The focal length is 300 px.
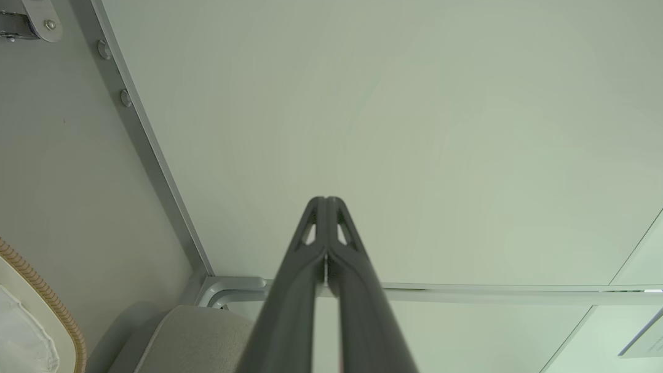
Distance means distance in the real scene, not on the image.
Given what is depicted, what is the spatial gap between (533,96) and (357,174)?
34.9 cm

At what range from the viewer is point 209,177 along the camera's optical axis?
0.69 m

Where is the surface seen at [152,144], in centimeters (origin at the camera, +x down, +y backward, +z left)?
(-9.4, -64.8, 40.3)

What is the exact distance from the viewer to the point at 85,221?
1.754ft

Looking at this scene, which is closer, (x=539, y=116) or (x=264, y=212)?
(x=539, y=116)

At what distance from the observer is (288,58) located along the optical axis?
53.3 centimetres

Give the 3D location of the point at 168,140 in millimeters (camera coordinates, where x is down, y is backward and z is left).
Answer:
(-102, -641, 361)

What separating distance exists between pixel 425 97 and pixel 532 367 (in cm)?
104.3

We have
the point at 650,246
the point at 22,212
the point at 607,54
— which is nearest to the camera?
the point at 22,212

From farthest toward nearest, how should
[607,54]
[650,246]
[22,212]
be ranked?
[650,246] → [607,54] → [22,212]

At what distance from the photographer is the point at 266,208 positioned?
731 millimetres

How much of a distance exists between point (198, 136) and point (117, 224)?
0.26 meters

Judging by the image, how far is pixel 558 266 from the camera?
2.485 ft

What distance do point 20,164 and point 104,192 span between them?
17.1 cm

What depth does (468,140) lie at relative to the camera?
1.932 feet

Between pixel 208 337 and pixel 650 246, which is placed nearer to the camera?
pixel 208 337

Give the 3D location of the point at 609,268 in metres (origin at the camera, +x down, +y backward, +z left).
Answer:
(0.206, -0.745, -0.699)

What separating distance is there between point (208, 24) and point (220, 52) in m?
0.05

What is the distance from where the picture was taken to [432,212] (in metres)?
0.70

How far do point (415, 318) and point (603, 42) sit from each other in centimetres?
81.0

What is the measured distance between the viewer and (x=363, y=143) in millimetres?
616

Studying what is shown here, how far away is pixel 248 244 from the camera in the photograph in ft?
2.65

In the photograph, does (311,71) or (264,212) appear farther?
(264,212)
